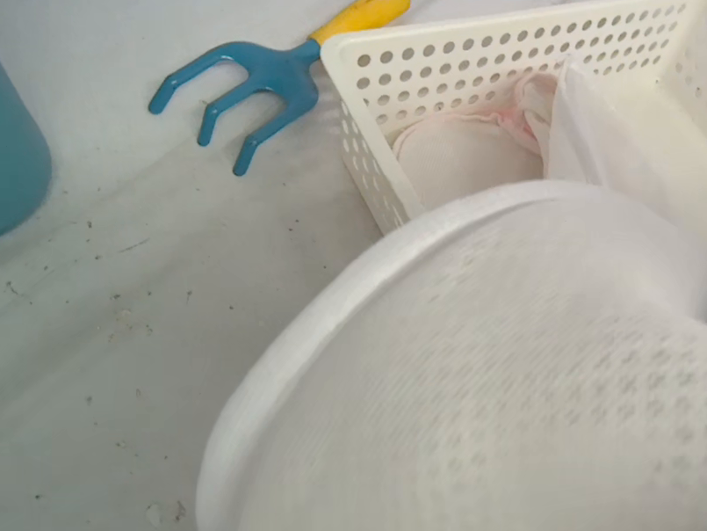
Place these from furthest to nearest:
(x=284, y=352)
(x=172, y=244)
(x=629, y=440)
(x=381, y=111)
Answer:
1. (x=381, y=111)
2. (x=172, y=244)
3. (x=284, y=352)
4. (x=629, y=440)

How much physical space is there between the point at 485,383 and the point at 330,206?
0.324 meters

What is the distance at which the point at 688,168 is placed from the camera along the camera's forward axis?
1.492ft

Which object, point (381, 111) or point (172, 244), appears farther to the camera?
point (381, 111)

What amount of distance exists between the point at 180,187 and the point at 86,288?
0.079 metres

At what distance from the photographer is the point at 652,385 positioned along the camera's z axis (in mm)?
75

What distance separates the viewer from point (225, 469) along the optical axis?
129mm

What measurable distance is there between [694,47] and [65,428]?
0.514m

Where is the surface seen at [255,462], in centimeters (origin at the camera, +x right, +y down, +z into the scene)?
(-1.8, 3.7, 12.5)

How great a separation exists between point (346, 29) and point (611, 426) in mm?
438

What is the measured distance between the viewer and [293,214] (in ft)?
1.333

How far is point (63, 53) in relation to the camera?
464 millimetres

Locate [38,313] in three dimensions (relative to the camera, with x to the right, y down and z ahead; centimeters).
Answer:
(-15.6, 2.6, 36.4)

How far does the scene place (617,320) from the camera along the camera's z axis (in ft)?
0.282

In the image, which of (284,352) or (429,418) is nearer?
(429,418)

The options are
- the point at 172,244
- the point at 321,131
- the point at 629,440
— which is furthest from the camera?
the point at 321,131

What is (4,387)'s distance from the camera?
0.342 meters

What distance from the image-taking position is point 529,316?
0.096m

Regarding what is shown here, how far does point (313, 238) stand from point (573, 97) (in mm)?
182

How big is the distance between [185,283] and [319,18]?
0.242m

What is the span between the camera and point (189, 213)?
1.323 feet

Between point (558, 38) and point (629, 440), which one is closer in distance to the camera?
point (629, 440)

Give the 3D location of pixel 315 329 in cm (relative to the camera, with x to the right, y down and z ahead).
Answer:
(-0.6, 1.2, 11.8)
